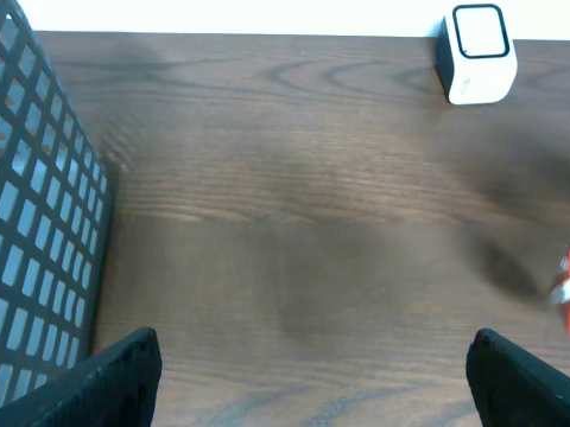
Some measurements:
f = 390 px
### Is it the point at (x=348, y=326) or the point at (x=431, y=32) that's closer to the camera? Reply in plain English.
The point at (x=348, y=326), I think.

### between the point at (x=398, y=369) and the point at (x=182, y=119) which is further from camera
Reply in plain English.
The point at (x=182, y=119), it's more distant.

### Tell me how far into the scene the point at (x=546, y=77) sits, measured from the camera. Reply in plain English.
I'd estimate 56.2cm.

